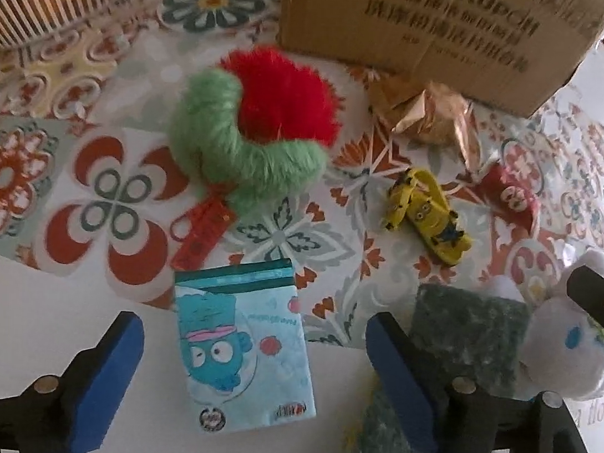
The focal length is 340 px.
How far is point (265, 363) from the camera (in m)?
0.131
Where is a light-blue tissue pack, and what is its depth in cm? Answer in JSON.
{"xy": [241, 336], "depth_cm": 13.5}
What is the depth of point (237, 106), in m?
0.135
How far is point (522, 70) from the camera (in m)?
0.178
